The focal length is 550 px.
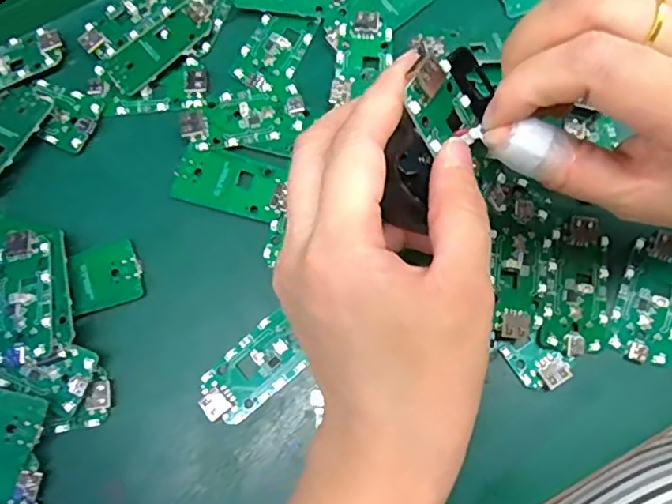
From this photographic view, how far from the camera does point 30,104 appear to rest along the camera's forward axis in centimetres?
29.9

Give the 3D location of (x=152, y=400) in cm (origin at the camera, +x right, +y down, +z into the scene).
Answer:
(-8.8, 7.2, 26.7)

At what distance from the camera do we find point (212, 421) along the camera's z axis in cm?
26.1

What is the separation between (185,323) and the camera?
0.275m

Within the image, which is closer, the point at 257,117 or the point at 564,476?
the point at 564,476

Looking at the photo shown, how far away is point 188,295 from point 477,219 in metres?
0.162

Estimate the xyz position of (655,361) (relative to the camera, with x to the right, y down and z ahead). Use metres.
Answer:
(0.151, 0.052, 0.254)

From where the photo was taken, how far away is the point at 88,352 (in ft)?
0.871

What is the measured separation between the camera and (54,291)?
0.268 metres

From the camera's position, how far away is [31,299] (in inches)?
10.50

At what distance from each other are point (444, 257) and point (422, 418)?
4.8 centimetres

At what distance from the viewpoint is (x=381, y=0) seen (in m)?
0.300

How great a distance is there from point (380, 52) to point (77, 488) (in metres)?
0.267

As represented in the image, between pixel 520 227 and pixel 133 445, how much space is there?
0.212m

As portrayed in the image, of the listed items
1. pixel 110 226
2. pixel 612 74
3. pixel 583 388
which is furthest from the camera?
pixel 110 226

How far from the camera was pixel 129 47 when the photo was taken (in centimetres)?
30.4

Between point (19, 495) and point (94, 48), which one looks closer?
point (19, 495)

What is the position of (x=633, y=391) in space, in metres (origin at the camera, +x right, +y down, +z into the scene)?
(0.140, 0.065, 0.252)

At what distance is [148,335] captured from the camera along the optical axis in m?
0.275

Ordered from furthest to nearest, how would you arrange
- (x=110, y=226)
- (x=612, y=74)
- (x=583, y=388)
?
(x=110, y=226) → (x=583, y=388) → (x=612, y=74)

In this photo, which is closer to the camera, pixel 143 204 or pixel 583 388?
pixel 583 388

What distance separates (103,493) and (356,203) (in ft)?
0.661

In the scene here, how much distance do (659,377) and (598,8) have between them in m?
0.180
